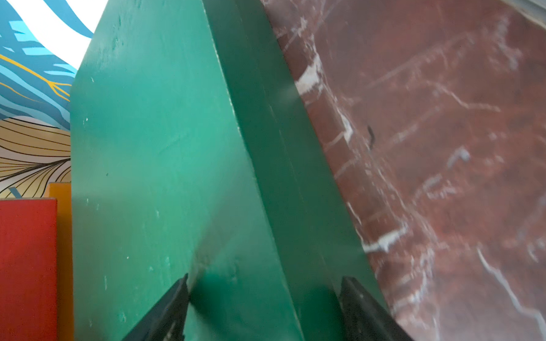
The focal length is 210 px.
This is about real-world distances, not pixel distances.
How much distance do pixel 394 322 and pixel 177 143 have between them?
0.120 meters

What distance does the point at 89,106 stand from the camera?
20.6 centimetres

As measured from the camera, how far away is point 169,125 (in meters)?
0.119

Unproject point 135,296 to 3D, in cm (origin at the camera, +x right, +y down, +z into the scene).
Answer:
(-8.8, 7.5, 12.7)

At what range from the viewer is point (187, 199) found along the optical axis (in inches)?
4.11

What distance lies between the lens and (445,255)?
0.140 metres

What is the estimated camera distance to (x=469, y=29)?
0.143 metres

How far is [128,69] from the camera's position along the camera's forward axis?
158 millimetres

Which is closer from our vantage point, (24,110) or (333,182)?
(333,182)

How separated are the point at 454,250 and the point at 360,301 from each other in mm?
103

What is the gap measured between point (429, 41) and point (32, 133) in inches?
22.36

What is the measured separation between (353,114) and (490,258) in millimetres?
123

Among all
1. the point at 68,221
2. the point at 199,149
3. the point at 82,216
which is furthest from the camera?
the point at 68,221

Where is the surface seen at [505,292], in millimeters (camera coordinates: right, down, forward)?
(134, 66, 125)

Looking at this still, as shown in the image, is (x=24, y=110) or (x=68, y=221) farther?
(x=24, y=110)

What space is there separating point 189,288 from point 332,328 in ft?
0.217

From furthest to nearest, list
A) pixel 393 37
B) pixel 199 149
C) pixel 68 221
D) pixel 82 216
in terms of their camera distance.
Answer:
pixel 68 221 → pixel 82 216 → pixel 393 37 → pixel 199 149

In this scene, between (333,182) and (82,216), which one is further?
(82,216)

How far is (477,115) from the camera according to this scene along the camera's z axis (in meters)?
0.137

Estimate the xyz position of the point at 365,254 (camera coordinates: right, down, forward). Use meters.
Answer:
(0.072, 0.062, 0.165)

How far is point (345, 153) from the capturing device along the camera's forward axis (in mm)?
180

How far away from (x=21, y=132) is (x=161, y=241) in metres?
0.438

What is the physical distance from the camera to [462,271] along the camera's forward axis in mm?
136
